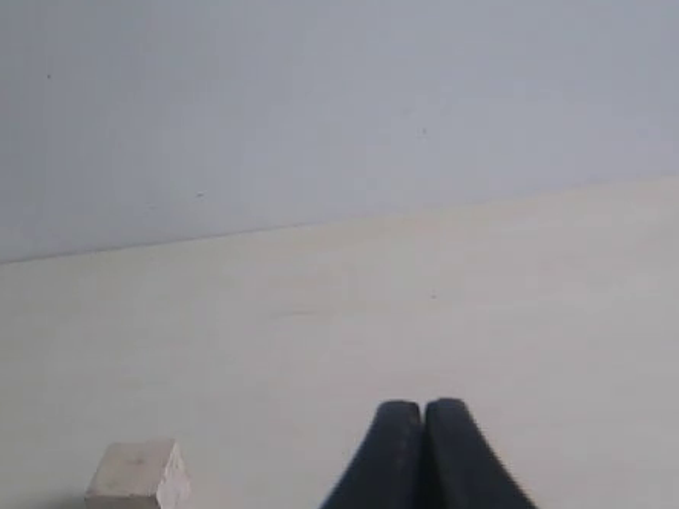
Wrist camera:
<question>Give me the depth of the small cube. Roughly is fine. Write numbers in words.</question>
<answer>Forty centimetres.</answer>
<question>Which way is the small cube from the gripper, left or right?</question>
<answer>Left.</answer>
